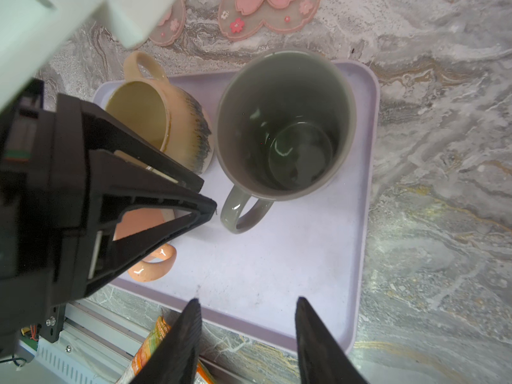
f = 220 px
The remaining forward travel before the fingers are even with the tray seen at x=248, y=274 is 0.114 metres.
The arm's lateral step to align the jaws with the tray is 0.004 metres right.
